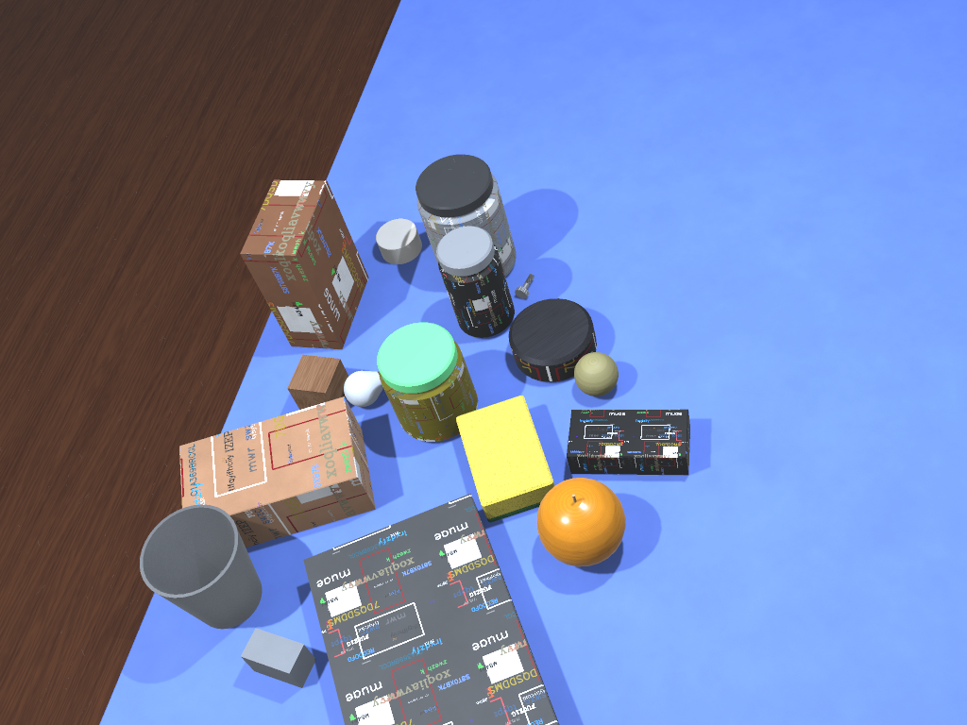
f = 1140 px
I need the depth offset of the bolt located at (x=523, y=289) relative to the surface at (x=185, y=546), please. In mm, please. -> 159mm
How far is the box located at (x=306, y=263) from me, looking through this camera in mm? -> 1120mm
What's the as-the-crow-flies distance from the surface at (x=432, y=149) to the ball located at (x=596, y=374) in mm? -> 436mm
Along the viewing direction, how far away is the bulb located at (x=363, y=388) in mm? -> 1135mm
Distance from camera to the surface at (x=432, y=149) minus distance to the ball located at (x=596, y=374): what is it in mm? -> 300mm
What's the camera's distance to the surface at (x=67, y=254) in mm? -> 2544mm
need distance the bolt located at (x=523, y=289) to the box located at (x=306, y=263)
In mm, please. -> 230mm
Which of the surface at (x=474, y=238) and the surface at (x=262, y=326) is the camera farther from? -> the surface at (x=262, y=326)
